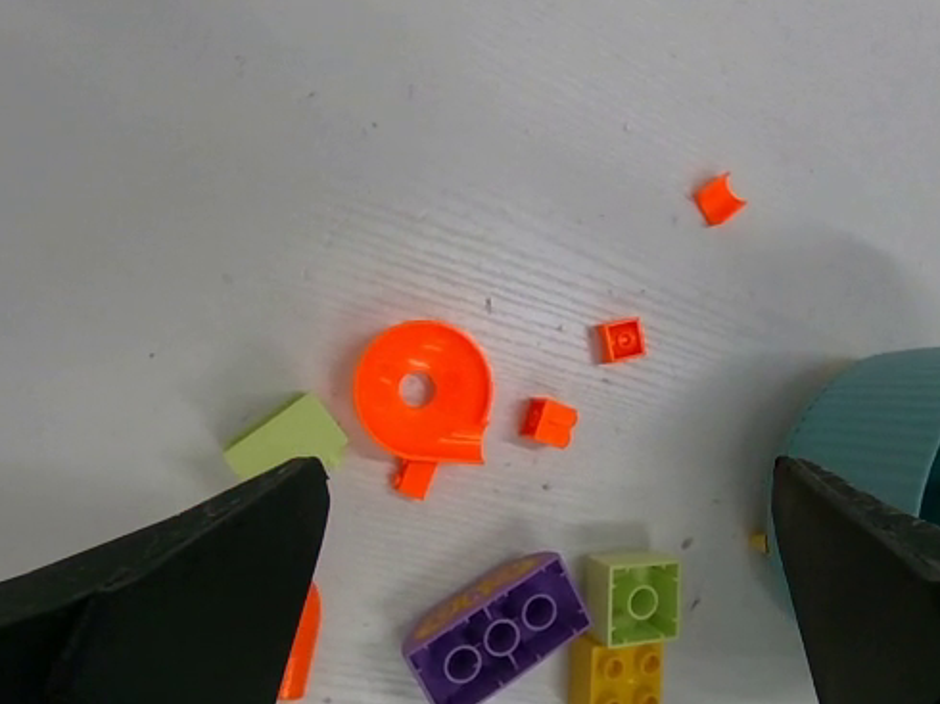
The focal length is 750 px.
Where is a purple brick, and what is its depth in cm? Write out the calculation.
Location: (518, 612)
Edge pixels: (419, 681), (569, 578)
Apparent size = sqrt((569 - 419)^2 + (681 - 578)^2) = 182 px
Real size ≈ 6.2 cm
Depth = focal length * real size / apparent size = 750 * 6.2 / 182 = 25.5 cm
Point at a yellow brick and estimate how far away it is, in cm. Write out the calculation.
Location: (616, 680)
Edge pixels: (570, 680), (660, 680)
Apparent size = 660 - 570 = 90 px
Real size ≈ 3.5 cm
Depth = focal length * real size / apparent size = 750 * 3.5 / 90 = 29.2 cm
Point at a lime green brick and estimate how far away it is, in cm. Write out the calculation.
Location: (630, 584)
Edge pixels: (633, 553), (633, 643)
Apparent size = 643 - 553 = 90 px
Real size ≈ 3.4 cm
Depth = focal length * real size / apparent size = 750 * 3.4 / 90 = 28.3 cm
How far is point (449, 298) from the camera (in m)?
0.275
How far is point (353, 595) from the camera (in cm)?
26.3
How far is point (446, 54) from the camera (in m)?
0.273
